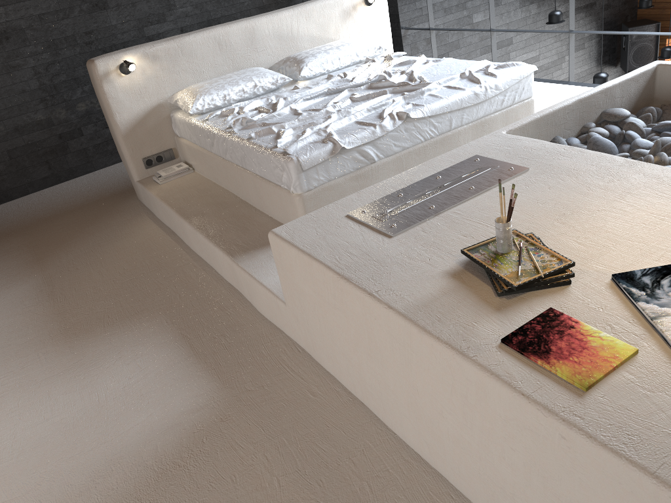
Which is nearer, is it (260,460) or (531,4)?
(260,460)

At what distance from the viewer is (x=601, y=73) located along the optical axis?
6.00 meters

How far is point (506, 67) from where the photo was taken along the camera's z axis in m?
3.67

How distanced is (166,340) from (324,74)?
258 cm

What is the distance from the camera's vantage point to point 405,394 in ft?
6.00

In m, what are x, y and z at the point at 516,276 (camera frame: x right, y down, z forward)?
(0.52, 0.07, 1.67)

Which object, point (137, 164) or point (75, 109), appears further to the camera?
point (75, 109)

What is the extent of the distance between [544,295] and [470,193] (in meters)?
0.74

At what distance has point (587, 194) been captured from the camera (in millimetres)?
2092

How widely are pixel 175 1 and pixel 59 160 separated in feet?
6.15

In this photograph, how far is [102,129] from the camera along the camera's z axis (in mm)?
5582

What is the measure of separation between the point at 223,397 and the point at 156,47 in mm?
2929

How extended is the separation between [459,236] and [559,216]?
0.35m

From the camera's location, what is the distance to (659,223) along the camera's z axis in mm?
1839

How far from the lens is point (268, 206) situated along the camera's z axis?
3357mm

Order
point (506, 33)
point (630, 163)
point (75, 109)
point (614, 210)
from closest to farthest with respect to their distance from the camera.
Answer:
1. point (614, 210)
2. point (630, 163)
3. point (75, 109)
4. point (506, 33)

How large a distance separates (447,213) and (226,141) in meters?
1.86

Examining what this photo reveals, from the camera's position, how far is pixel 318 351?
2.40 metres

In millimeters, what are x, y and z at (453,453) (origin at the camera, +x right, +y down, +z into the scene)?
(348, 597, 1707)

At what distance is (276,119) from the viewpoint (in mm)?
3621

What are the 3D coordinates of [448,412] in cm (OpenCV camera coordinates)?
(32, 45, 163)

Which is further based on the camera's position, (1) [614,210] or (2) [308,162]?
(2) [308,162]

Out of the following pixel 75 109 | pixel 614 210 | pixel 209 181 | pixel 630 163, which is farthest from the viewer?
pixel 75 109
